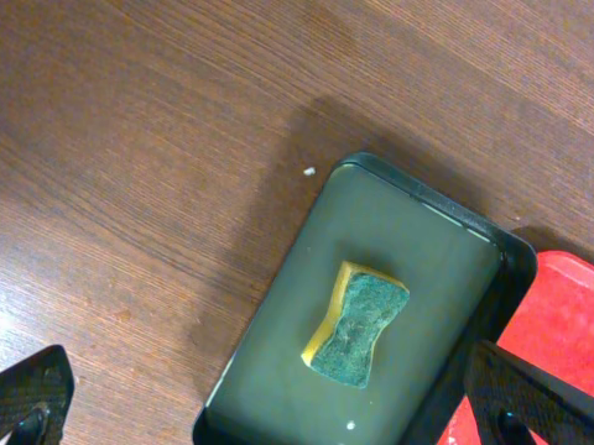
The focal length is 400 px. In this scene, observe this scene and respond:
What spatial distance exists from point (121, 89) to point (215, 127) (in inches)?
3.17

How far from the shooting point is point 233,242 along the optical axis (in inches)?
13.28

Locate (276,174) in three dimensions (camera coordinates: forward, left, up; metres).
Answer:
(0.337, 0.018, 0.040)

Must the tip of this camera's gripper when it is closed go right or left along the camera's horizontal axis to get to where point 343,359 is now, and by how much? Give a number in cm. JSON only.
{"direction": "right", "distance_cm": 4.4}

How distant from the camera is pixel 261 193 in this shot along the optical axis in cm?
33.6

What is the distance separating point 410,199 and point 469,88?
0.108m

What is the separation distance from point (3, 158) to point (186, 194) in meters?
0.148

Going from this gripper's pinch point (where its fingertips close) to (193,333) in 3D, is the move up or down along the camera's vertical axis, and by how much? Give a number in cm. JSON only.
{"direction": "down", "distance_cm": 6.2}

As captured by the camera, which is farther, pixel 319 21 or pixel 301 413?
pixel 301 413

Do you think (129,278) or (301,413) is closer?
(129,278)

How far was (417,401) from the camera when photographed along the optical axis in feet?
1.218

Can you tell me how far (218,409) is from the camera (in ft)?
1.145

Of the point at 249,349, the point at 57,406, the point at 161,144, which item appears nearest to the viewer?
the point at 57,406

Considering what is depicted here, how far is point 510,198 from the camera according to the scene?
0.366m

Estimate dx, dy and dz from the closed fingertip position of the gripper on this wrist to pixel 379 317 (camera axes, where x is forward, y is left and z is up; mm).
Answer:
(236, -73, -43)

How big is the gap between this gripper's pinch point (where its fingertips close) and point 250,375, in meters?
0.276

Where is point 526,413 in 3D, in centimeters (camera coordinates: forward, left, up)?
(7.7, -4.3, -3.6)

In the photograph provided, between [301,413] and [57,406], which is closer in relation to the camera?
[57,406]

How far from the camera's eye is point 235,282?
1.119ft

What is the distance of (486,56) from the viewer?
35.1 centimetres

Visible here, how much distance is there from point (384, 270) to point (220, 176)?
0.531 feet

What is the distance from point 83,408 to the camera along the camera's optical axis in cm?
33.5

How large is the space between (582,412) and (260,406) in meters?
0.327

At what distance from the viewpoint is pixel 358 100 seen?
0.340 metres

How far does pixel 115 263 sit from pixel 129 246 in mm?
19

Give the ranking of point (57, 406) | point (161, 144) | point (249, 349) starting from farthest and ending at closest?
point (249, 349), point (161, 144), point (57, 406)

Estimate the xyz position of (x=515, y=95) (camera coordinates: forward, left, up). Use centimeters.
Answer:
(35.8, -18.8, 11.0)
